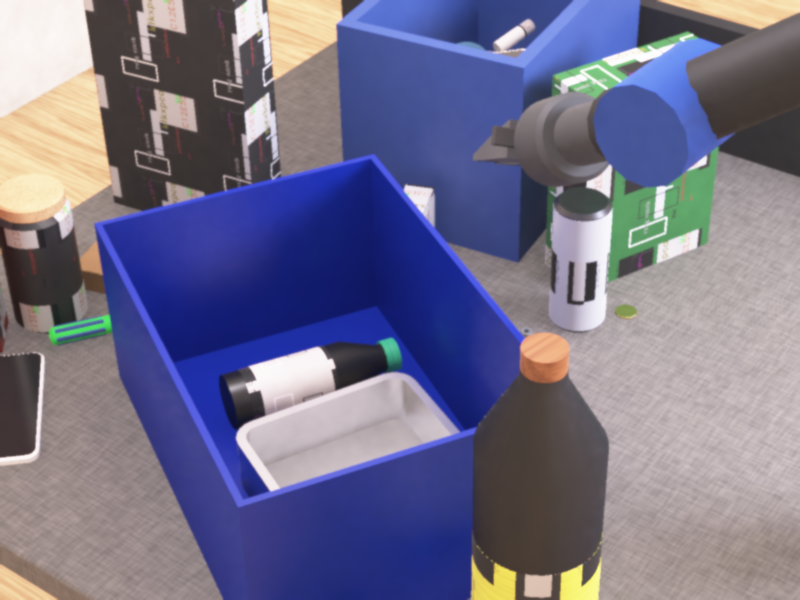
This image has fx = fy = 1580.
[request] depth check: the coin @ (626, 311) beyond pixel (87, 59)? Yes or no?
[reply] No.
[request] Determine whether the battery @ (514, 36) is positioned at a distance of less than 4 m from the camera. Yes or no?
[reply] Yes.
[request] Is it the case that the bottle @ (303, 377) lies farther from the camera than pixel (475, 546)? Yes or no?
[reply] Yes.
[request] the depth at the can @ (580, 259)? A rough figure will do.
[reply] The z-distance from the camera to the can @ (580, 259) is 1.4 m.
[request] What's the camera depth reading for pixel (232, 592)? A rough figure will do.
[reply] Seen from the camera, pixel (232, 592) lies at a depth of 1.2 m.
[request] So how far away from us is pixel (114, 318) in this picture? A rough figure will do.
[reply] Measured from the camera, pixel (114, 318) is 1.4 m away.
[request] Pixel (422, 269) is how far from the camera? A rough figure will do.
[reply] The camera is separated from pixel (422, 269) by 1.4 m.
